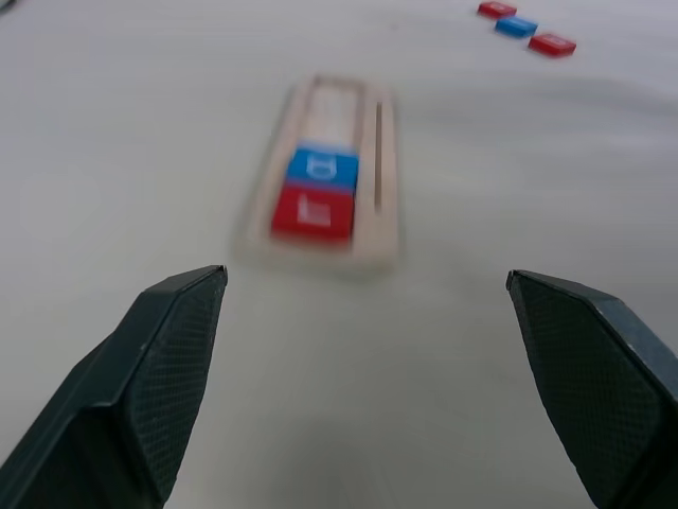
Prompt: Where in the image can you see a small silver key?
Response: I can't answer that: there isn't a small silver key in the photo.

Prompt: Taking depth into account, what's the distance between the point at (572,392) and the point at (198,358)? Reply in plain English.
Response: Straight-line distance, the point at (572,392) to the point at (198,358): 7.1 centimeters.

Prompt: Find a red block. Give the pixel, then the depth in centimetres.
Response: (313,212), 18.6 centimeters

